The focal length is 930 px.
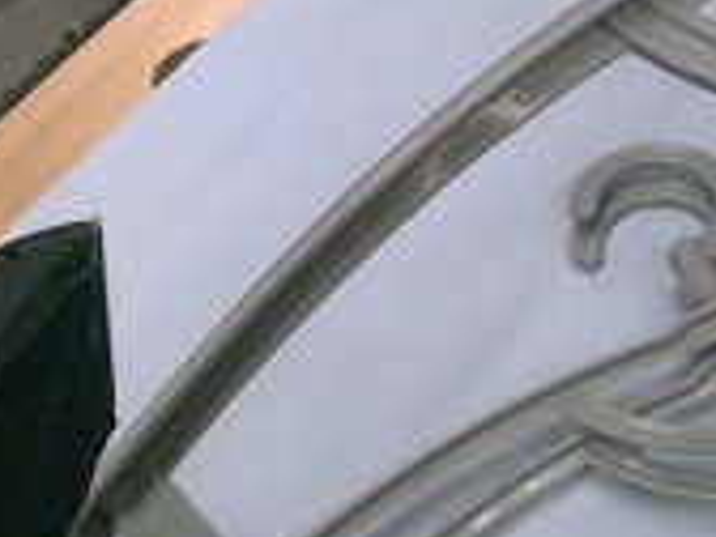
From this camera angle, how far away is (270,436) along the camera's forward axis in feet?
1.109

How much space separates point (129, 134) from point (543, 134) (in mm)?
199

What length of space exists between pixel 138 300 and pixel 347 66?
151 millimetres

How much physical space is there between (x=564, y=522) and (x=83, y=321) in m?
0.238

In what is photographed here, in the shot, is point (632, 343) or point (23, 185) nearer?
point (632, 343)

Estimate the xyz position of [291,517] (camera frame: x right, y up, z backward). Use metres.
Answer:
(-0.023, -0.085, -0.319)

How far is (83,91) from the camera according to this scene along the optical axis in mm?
510

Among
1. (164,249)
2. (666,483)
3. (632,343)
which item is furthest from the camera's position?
(164,249)

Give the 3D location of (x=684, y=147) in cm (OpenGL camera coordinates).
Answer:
(12.6, 4.7, -35.9)

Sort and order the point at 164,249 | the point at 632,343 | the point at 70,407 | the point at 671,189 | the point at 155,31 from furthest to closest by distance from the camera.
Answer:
the point at 155,31 > the point at 164,249 > the point at 671,189 > the point at 632,343 > the point at 70,407

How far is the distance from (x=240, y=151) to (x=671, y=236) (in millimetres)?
193

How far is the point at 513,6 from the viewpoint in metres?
0.442

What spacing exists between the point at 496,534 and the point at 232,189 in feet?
0.635

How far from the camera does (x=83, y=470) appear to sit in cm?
9.3

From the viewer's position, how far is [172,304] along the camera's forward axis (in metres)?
0.384

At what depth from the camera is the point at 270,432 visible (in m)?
0.339

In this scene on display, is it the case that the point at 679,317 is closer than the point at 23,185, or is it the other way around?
the point at 679,317

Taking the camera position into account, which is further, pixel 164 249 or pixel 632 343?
pixel 164 249

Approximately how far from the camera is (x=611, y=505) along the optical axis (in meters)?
0.298

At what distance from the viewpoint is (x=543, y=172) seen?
1.246 feet

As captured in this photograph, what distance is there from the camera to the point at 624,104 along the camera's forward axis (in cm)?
39.1

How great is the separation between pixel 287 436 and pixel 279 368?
0.094ft

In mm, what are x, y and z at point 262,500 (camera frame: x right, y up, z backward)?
(-34, -80, -324)
